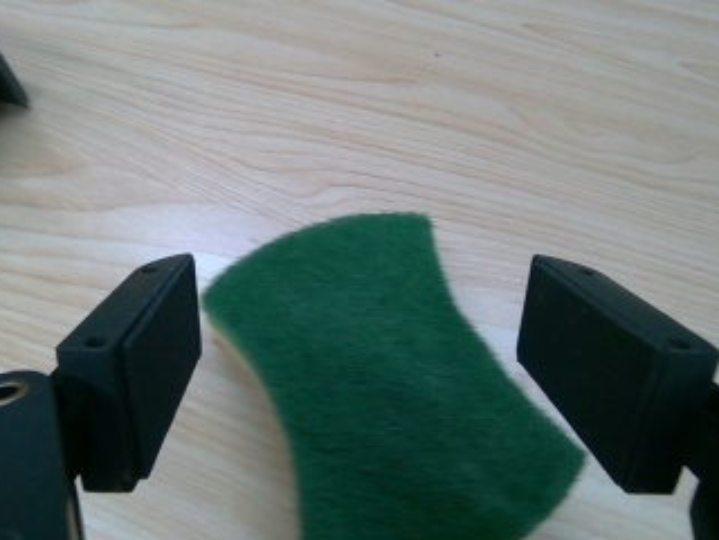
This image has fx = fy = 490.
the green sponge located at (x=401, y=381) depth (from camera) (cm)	13
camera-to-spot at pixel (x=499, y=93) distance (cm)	23
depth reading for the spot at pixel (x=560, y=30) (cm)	26
